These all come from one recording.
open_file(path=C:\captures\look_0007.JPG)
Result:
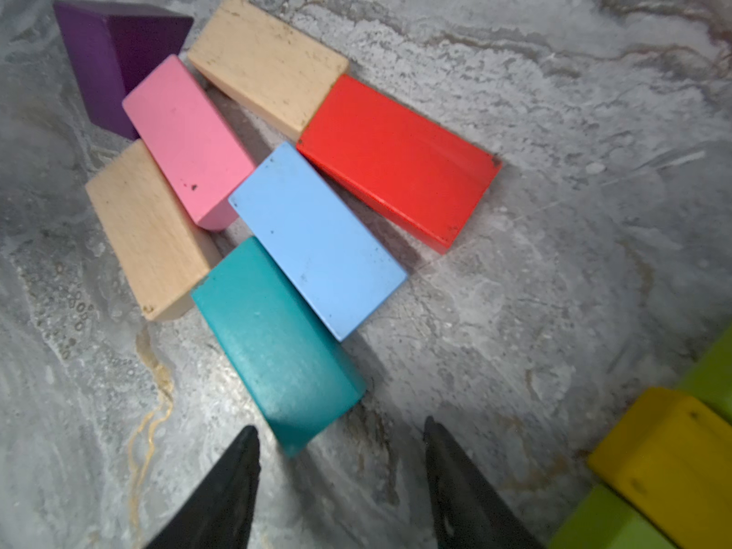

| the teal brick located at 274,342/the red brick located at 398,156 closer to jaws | the teal brick |
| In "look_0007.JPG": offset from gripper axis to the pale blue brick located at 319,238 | left 1 cm, then up 5 cm |
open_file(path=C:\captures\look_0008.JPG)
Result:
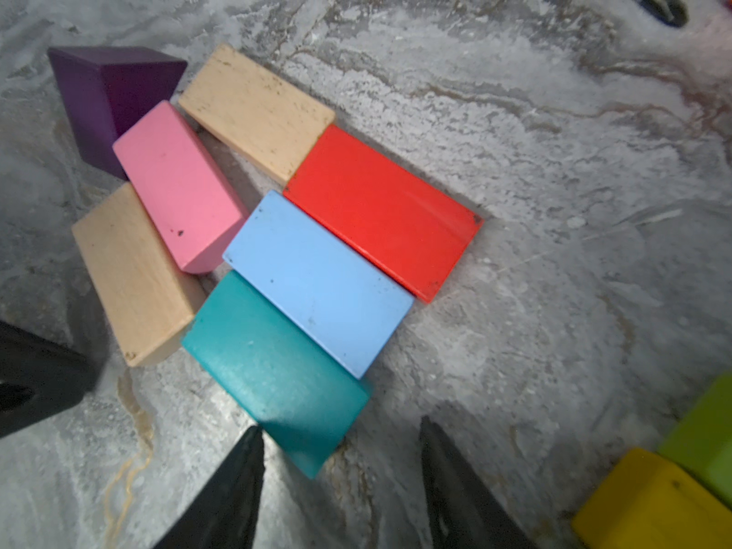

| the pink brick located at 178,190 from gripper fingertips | 10 cm |
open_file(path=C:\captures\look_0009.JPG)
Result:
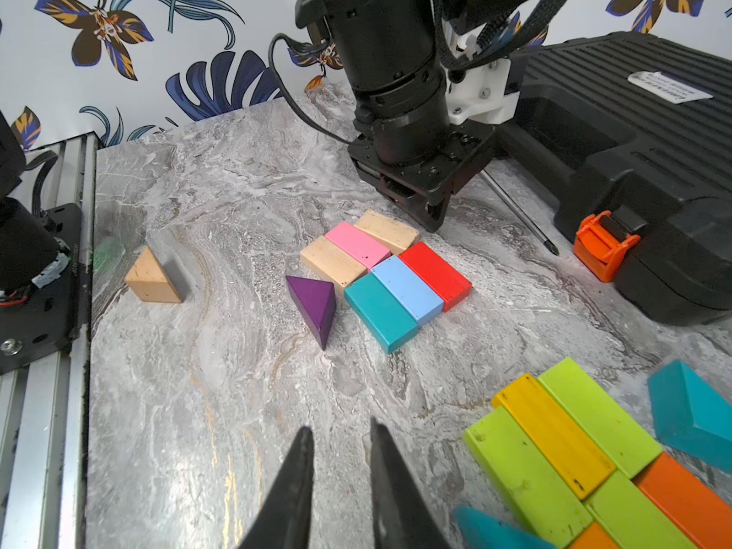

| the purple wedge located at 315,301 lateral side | left |
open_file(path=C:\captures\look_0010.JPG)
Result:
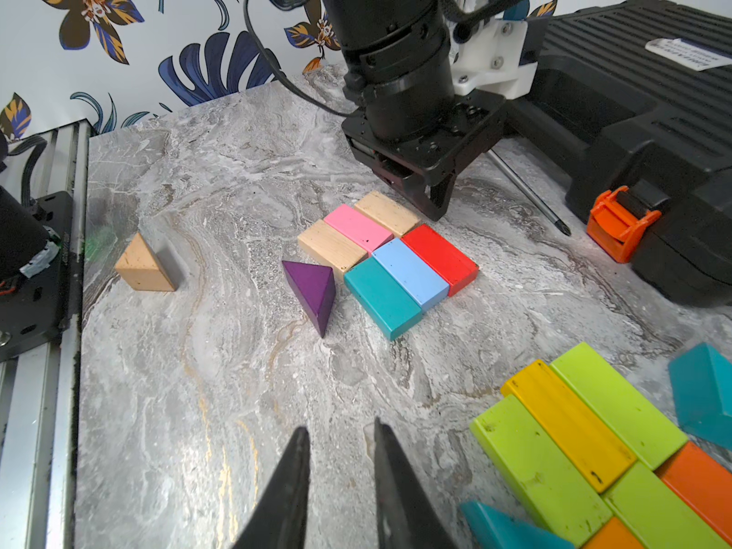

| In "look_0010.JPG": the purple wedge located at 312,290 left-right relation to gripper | left |
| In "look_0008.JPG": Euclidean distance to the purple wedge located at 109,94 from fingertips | 15 cm |
